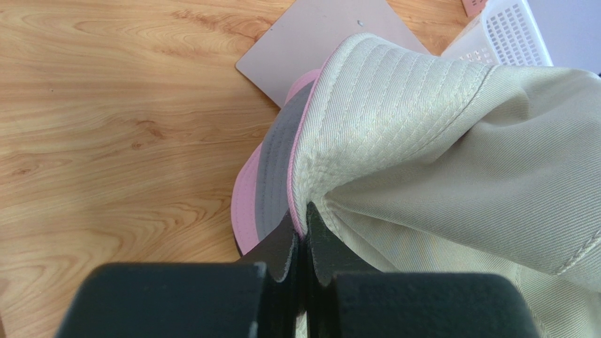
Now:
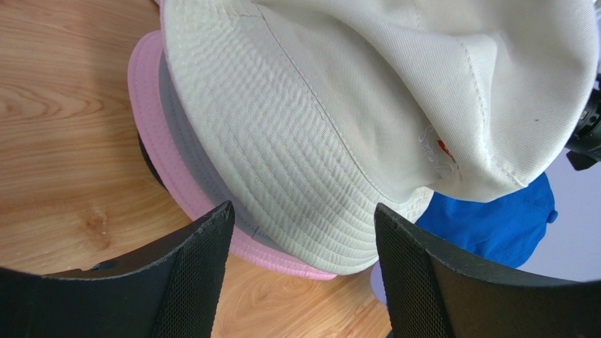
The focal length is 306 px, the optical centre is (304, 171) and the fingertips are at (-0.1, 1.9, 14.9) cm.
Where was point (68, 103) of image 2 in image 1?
[185, 216]
